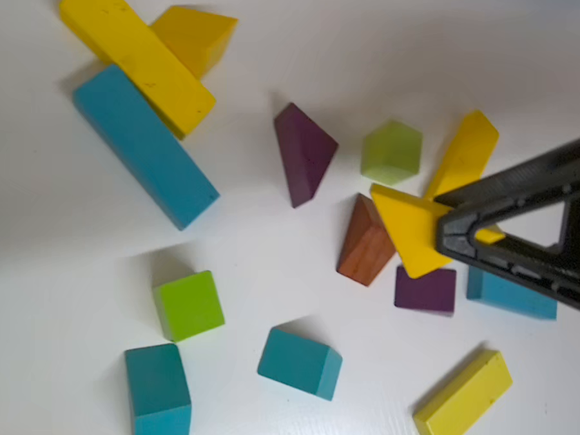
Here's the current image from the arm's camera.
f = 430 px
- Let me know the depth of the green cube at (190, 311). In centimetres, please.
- Around 23.0 centimetres.
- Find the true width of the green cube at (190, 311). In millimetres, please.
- The green cube at (190, 311): about 31 millimetres.
